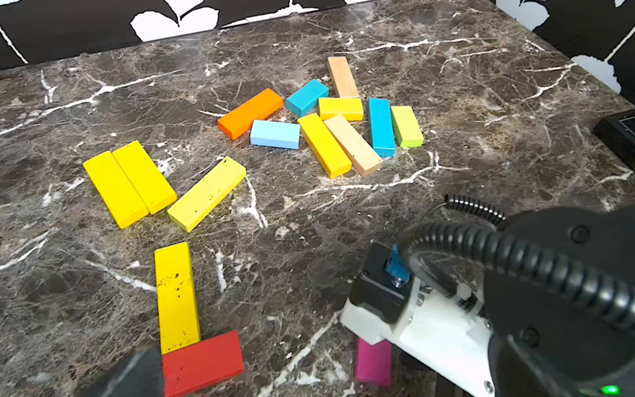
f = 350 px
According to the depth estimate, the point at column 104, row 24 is 52.0cm from the camera.
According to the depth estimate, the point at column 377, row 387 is 30.7cm from the camera.
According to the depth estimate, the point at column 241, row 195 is 39.9cm from the camera.
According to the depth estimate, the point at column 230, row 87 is 49.4cm from the camera.
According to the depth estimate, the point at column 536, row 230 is 13.6cm from the camera.
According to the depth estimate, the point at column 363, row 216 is 39.8cm from the camera.
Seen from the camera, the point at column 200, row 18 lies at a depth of 57.9cm.
